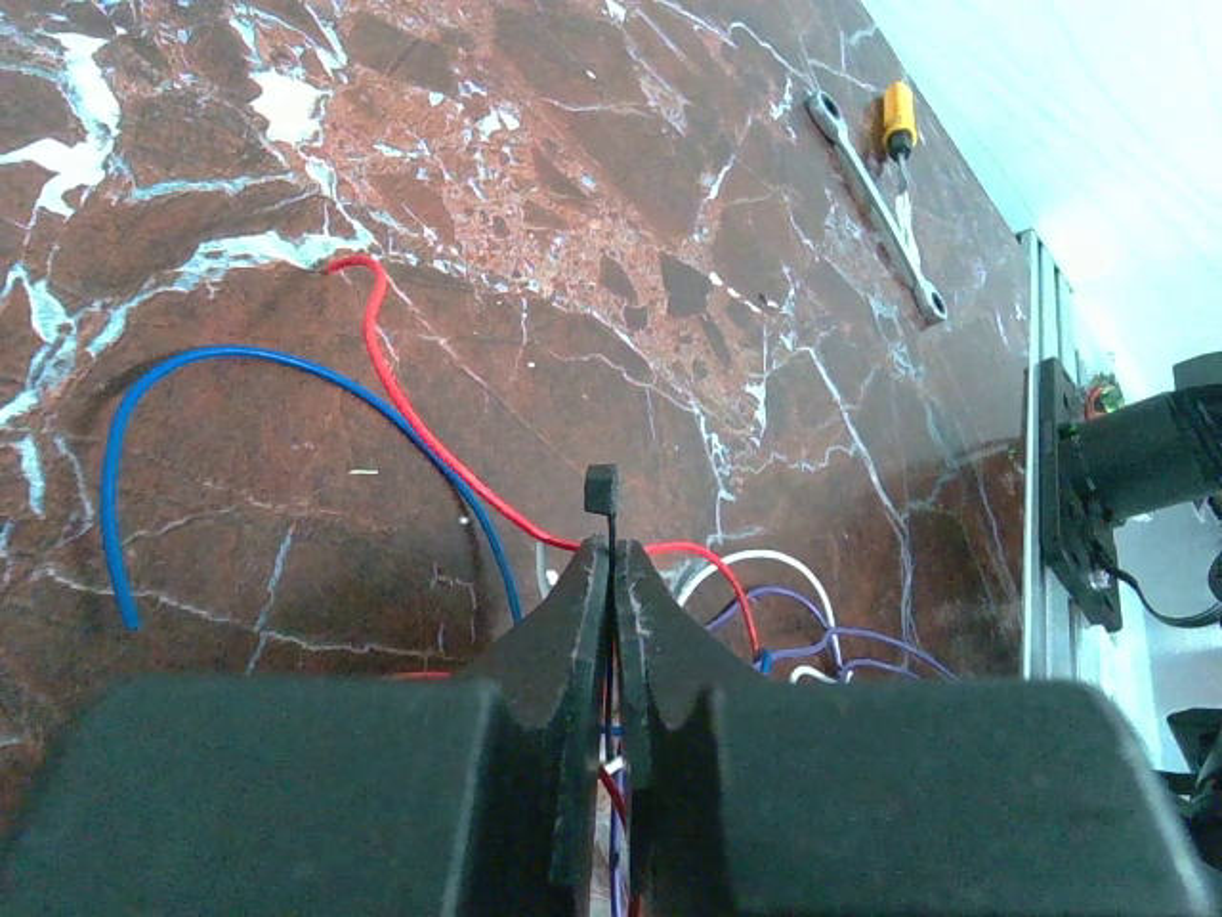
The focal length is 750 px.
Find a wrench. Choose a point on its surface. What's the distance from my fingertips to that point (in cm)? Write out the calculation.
Where the fingertips would meet: pixel (581, 550), depth ≈ 15.0 cm
Wrench: pixel (821, 106), depth ≈ 38.3 cm
Ahead = object depth − fingertip depth = 38.3 − 15.0 = 23.3 cm
Right of the fingertips ≈ 11.4 cm
Down from the fingertips ≈ -20.1 cm
Distance = √(ahead² + right² + down²) = √(23.3² + 11.4² + (-20.1)²) = 32.8 cm
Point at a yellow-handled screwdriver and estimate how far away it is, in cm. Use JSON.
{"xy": [898, 100], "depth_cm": 46.2}
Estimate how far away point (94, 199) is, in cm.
13.1
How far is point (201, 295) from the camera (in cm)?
13.8
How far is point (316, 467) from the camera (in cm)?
14.1
